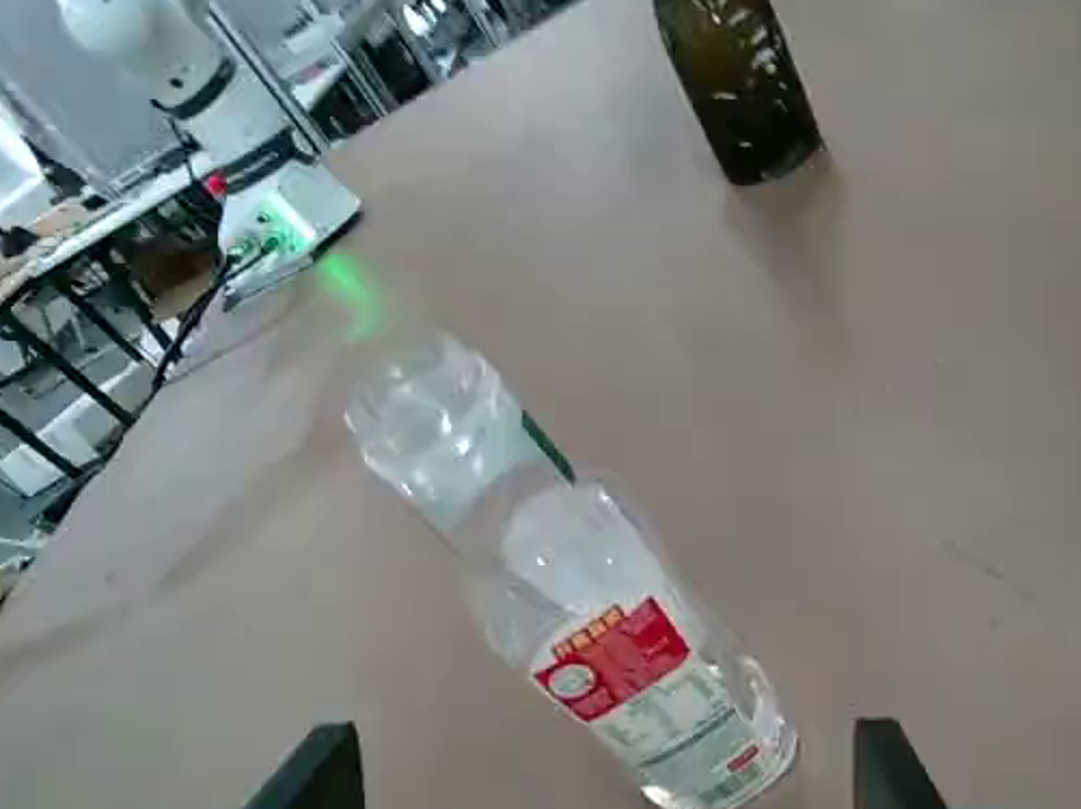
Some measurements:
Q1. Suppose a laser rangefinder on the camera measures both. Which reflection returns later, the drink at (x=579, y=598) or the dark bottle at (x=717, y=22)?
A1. the dark bottle

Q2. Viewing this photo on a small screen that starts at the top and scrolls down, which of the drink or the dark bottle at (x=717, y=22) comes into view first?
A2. the dark bottle

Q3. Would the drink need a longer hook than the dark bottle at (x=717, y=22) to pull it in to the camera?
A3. no

